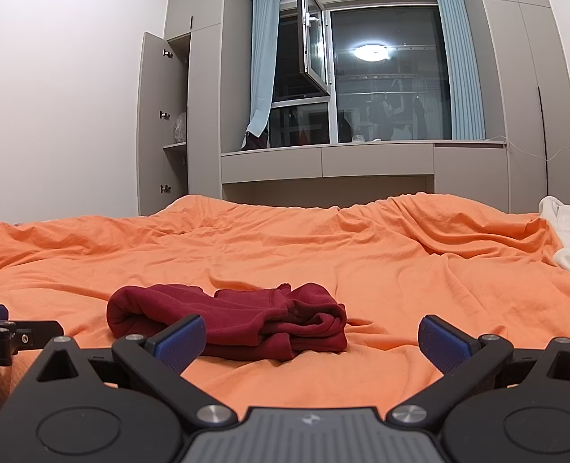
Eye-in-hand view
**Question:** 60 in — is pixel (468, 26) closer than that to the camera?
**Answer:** No

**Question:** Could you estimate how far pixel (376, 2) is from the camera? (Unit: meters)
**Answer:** 2.33

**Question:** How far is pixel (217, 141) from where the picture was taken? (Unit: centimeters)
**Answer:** 219

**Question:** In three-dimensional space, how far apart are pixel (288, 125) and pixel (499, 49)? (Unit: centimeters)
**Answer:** 184

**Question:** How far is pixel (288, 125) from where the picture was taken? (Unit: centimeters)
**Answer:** 281

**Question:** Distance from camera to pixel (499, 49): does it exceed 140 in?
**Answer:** No

